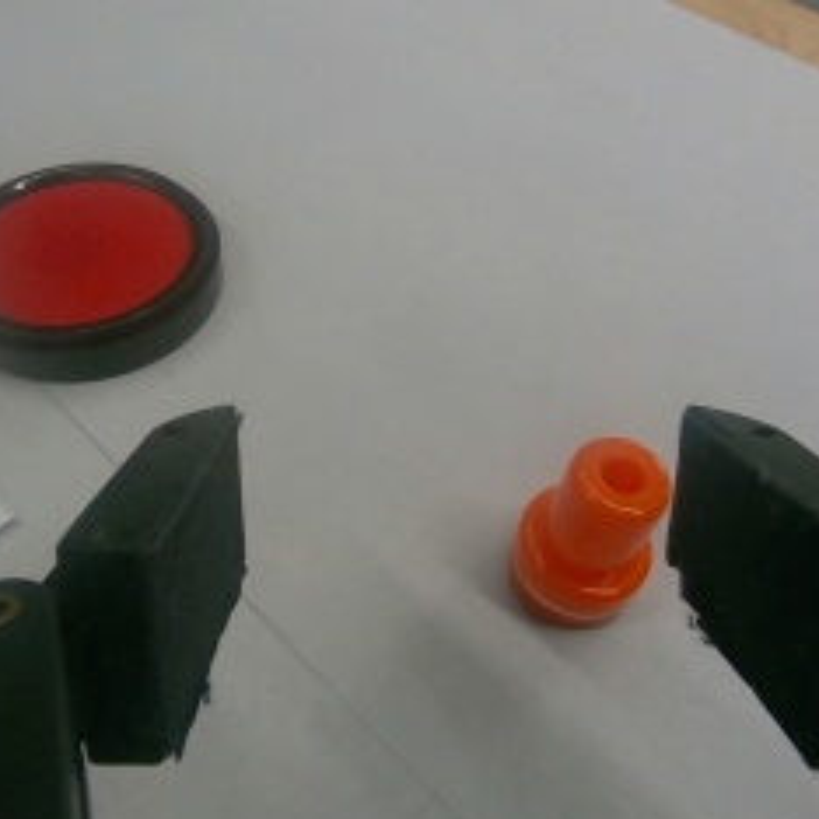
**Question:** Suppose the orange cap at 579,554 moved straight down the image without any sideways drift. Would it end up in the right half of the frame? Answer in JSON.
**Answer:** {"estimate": "yes"}

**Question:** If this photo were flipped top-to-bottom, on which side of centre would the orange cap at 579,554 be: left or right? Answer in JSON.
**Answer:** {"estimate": "right"}

